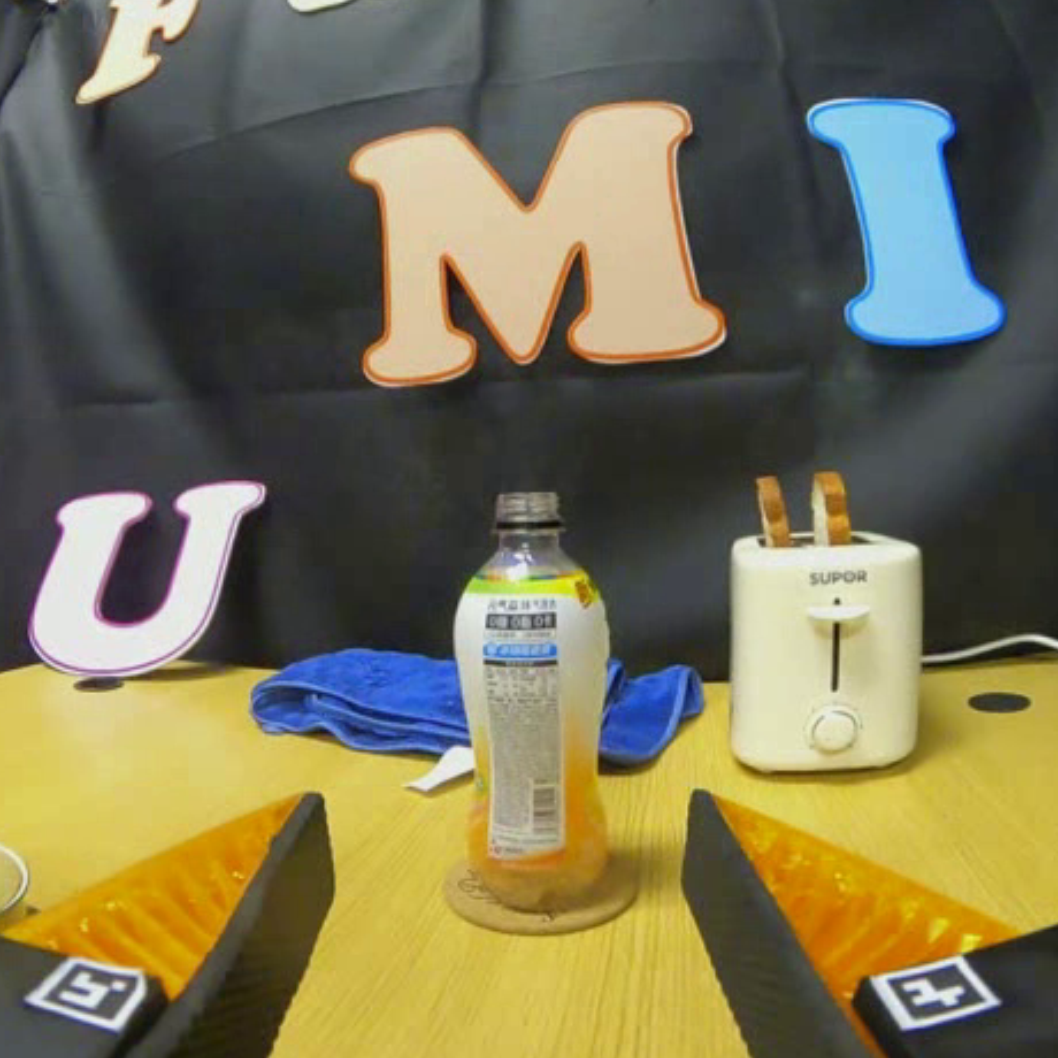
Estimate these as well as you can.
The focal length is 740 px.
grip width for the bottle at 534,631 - 0.059 m
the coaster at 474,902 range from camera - 0.312 m
